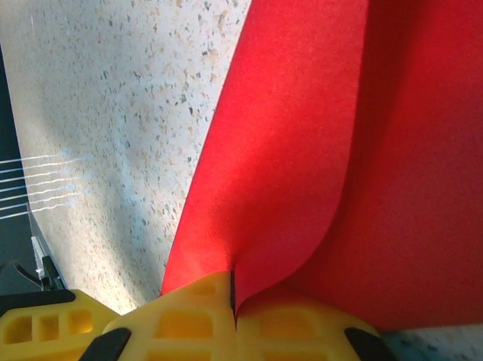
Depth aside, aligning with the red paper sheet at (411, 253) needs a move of 28 millimeters right and 35 millimeters up.
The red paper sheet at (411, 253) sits 55 millimeters from the camera.
